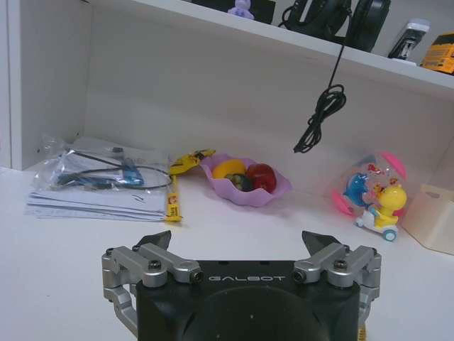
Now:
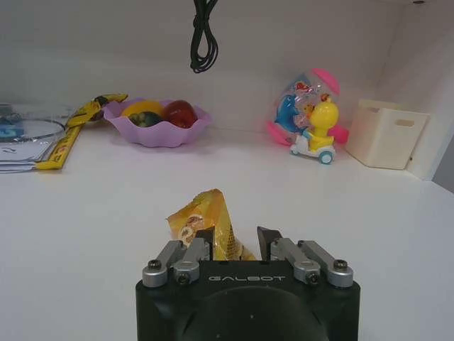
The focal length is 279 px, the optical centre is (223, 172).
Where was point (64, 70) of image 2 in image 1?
[166, 122]
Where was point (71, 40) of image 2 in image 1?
[178, 100]
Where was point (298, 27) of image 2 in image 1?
[371, 113]
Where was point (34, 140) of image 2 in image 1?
[153, 189]
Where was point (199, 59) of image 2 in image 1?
[304, 146]
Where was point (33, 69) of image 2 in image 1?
[141, 118]
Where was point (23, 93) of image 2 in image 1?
[127, 136]
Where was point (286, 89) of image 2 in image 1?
[356, 165]
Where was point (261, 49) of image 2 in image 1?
[336, 127]
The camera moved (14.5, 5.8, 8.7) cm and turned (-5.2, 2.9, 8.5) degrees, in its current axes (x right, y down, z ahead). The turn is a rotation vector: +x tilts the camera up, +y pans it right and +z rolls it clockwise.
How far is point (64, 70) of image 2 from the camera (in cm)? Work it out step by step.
Match in image 1: (166, 122)
Lens distortion: small
Corrected for the turn = (166, 122) rotated by (5.2, -2.9, -8.5) degrees = (141, 105)
Parallax in x = 141 - 64 = 77 px
Pixels from centre = 141 - 223 = -82 px
Depth = (focal length · move right - pixels from centre · move ahead) / parallax = (279 · 14.5 - (-82) · 8.7) / 77 = (4045.5 - (-713.4)) / 77 = 4758.9 / 77 = 61.8 cm
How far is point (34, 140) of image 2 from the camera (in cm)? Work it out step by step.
Match in image 1: (153, 189)
Lens distortion: small
Corrected for the turn = (153, 189) rotated by (5.2, -2.9, -8.5) degrees = (140, 175)
Parallax in x = 140 - 34 = 106 px
Pixels from centre = 140 - 223 = -83 px
Depth = (focal length · move right - pixels from centre · move ahead) / parallax = (279 · 14.5 - (-83) · 8.7) / 106 = (4045.5 - (-722.1)) / 106 = 4767.6 / 106 = 45.0 cm
